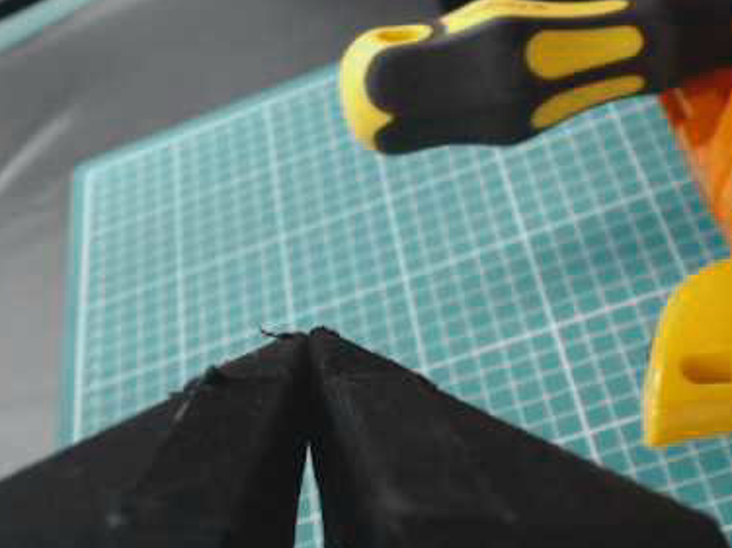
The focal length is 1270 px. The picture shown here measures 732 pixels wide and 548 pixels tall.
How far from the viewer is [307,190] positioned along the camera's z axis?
55.4cm

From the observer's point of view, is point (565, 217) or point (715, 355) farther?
point (565, 217)

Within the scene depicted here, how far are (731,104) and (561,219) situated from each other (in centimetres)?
23.4

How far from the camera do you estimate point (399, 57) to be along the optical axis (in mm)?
267

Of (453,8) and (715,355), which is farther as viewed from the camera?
(453,8)

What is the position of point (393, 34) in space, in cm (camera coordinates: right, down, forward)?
(0.6, -5.2, 27.6)

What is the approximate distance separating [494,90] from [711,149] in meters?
0.05

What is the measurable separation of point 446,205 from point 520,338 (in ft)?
0.26

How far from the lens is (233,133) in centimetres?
59.7

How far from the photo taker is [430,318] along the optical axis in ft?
1.59

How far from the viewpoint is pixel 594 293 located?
18.30 inches

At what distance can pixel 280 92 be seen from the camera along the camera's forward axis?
605 mm

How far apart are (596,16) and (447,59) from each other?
0.03m

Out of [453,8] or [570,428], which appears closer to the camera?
[570,428]

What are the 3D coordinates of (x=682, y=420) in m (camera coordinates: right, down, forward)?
(0.051, 0.024, 0.208)

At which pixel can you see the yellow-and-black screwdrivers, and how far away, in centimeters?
(545, 41), 27.0 centimeters

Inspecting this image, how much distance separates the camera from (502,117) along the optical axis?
27.4 centimetres

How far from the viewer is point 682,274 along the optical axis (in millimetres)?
457
